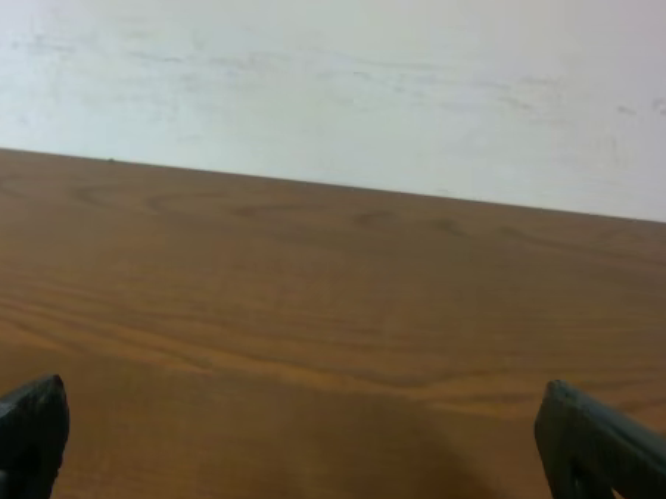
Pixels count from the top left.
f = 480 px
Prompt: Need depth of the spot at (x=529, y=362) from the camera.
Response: I'd estimate 0.368 m.

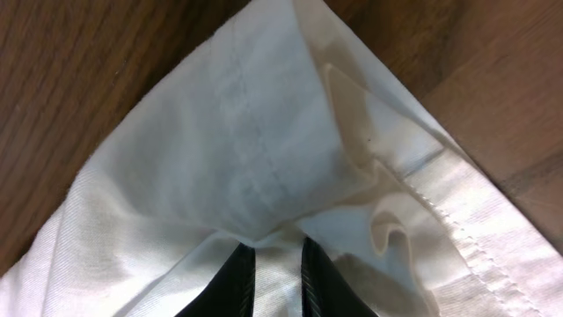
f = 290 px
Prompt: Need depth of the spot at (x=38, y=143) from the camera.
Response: I'd estimate 0.107 m.

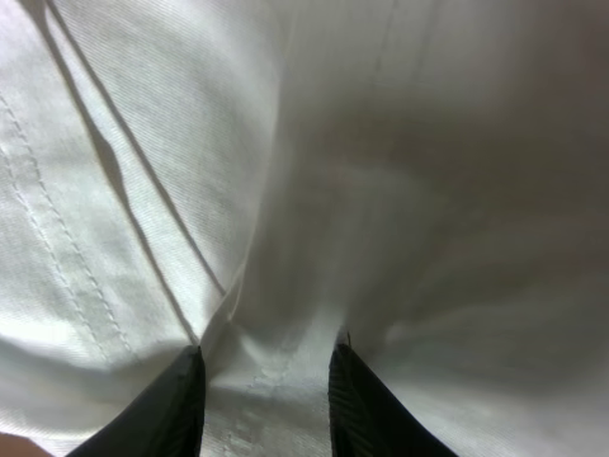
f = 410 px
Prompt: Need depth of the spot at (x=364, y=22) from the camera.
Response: I'd estimate 0.081 m.

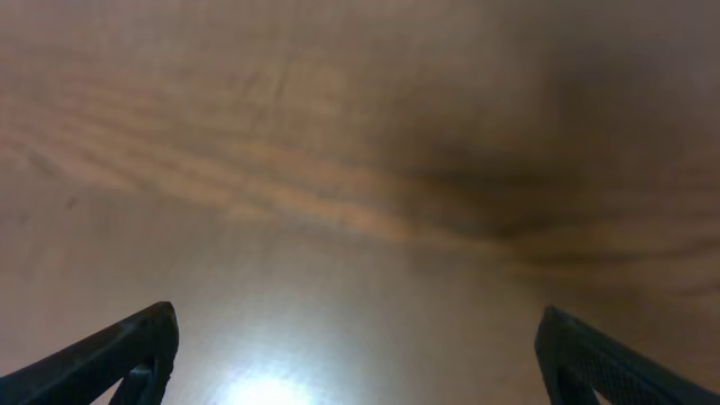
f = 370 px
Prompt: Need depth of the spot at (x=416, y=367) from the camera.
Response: I'd estimate 0.215 m.

